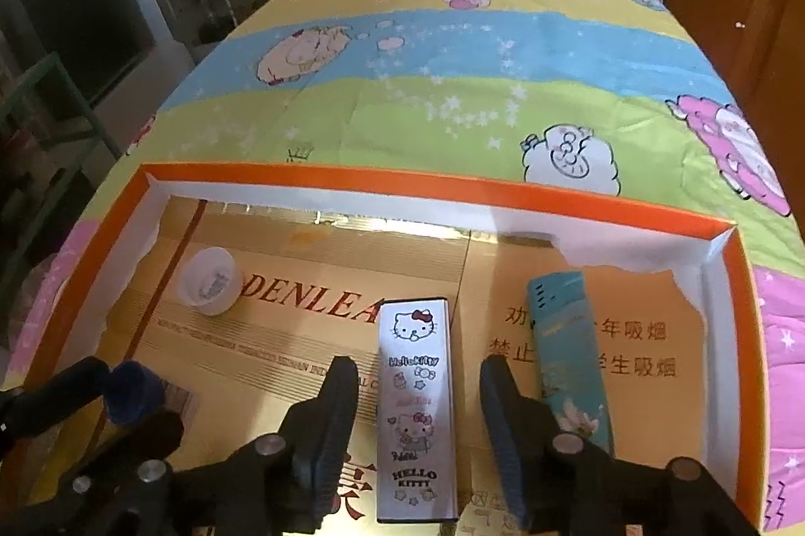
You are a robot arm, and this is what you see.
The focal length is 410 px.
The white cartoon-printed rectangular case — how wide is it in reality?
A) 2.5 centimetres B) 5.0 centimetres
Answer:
A) 2.5 centimetres
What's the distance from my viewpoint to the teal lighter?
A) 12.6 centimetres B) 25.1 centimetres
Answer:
A) 12.6 centimetres
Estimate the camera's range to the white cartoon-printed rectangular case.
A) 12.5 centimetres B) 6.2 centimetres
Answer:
A) 12.5 centimetres
